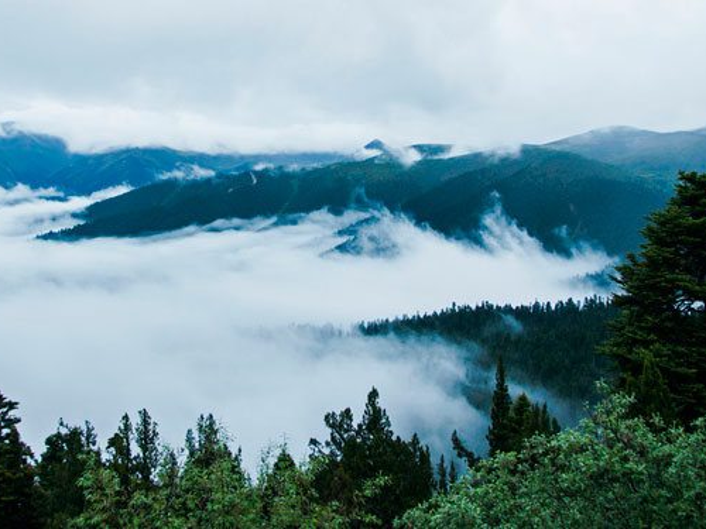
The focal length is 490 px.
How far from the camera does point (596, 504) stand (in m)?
14.2

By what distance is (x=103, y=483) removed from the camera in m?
17.3

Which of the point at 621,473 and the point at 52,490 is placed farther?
the point at 52,490

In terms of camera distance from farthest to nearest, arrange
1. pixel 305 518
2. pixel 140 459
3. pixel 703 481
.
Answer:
1. pixel 140 459
2. pixel 305 518
3. pixel 703 481

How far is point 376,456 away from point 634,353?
84.5 ft

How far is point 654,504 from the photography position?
43.9 feet

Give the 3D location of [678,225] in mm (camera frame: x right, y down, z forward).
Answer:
(22220, -2695, 33143)

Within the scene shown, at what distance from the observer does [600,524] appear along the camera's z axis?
532 inches

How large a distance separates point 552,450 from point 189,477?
43.4 feet

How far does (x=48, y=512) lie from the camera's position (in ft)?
127

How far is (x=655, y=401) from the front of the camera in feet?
85.5

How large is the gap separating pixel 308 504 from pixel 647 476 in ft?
40.3

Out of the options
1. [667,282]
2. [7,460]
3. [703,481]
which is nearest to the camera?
[703,481]

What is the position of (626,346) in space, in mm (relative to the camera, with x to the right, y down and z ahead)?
(19540, 5855, 34796)

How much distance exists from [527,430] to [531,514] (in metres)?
27.9

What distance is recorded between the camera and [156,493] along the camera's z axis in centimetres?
1878

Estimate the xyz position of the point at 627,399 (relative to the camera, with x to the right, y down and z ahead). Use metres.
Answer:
(9.71, 4.79, 17.20)

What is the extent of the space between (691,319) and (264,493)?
99.0 ft

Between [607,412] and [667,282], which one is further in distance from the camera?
[667,282]

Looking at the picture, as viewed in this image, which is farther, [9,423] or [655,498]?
[9,423]

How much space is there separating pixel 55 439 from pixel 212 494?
5302 cm

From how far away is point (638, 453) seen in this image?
14.8m

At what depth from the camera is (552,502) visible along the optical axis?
1471cm
